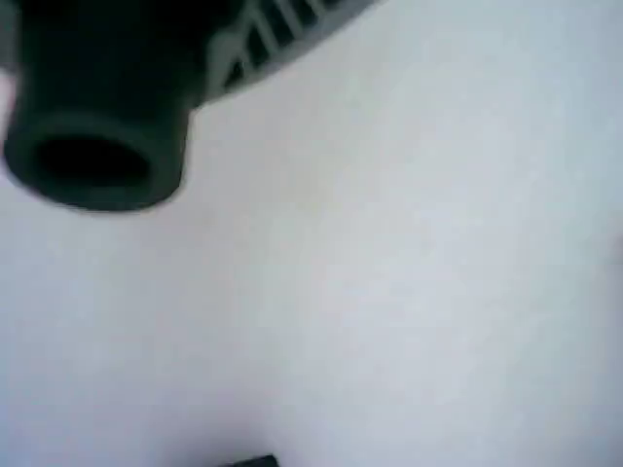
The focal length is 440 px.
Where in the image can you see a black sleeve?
(98,127)

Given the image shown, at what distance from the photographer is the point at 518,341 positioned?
239mm

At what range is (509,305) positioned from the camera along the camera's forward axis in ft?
0.803

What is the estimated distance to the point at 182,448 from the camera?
0.256m

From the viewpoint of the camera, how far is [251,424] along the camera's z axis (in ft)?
0.831

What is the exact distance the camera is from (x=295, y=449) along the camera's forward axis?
9.61 inches
